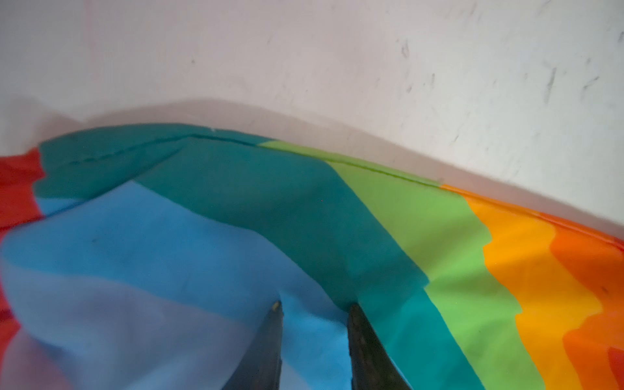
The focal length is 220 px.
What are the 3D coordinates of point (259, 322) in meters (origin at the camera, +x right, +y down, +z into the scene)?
(-0.022, 0.052, 0.092)

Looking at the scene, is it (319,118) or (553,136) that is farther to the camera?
(553,136)

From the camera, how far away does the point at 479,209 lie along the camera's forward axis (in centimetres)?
10.6

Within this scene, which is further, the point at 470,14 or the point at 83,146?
the point at 470,14

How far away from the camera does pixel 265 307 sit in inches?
3.61

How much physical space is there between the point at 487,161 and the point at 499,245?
40mm

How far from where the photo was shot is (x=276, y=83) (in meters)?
0.087

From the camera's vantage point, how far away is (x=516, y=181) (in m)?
0.117

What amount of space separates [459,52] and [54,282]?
0.185 metres

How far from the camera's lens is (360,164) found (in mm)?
98

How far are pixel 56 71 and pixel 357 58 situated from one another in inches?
4.22

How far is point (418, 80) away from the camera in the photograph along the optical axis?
0.324 feet

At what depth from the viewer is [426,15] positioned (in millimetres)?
95

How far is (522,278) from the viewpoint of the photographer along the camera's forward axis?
113 millimetres

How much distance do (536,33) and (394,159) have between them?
0.095 m

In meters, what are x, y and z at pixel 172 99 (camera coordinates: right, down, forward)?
(-0.051, -0.032, 0.080)

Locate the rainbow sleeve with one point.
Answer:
[202,253]
